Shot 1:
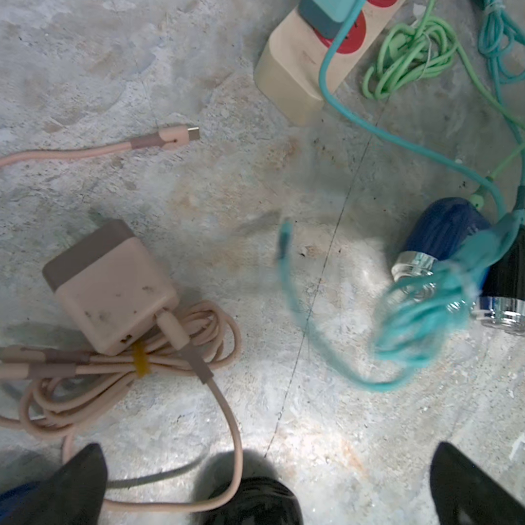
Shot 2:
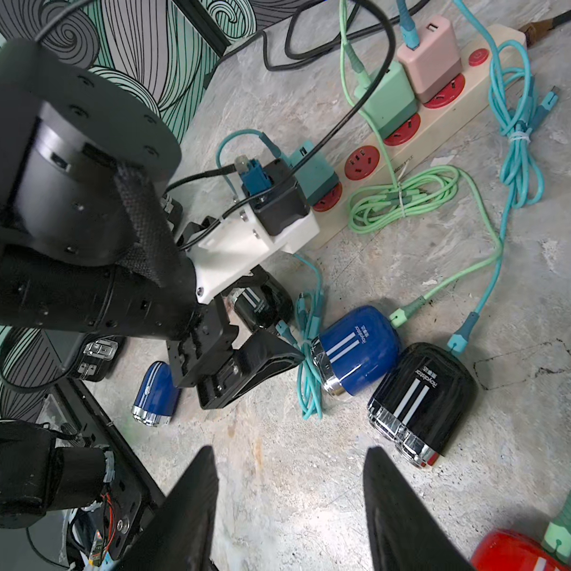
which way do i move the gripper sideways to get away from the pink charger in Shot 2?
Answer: left
